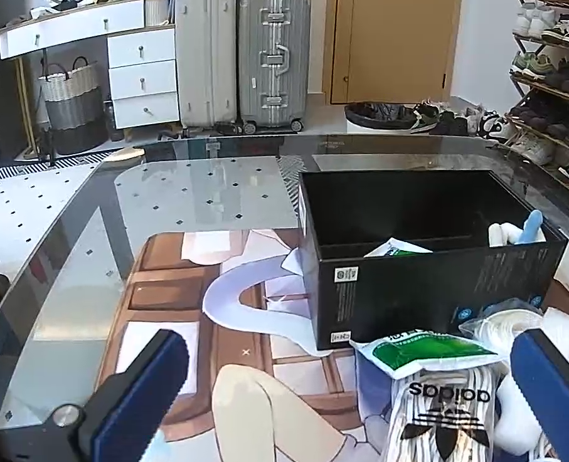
The estimated depth of the printed mat near (253,405) from the camera is 8.3 in.
The black box near (416,299) is at a depth of 8.9 in.
Measured from the camera, the farther of the green-and-white packet near (426,353) and the point at (444,114) is the point at (444,114).
Along the camera's viewing axis, the point at (83,241) is 14.3 in out.
Along the camera's viewing axis, the point at (558,150) is 58.0 in out.
Along the camera's viewing axis, the point at (243,387) is 8.7 in out.
The camera is separated from the point at (304,266) by 11.6 in.
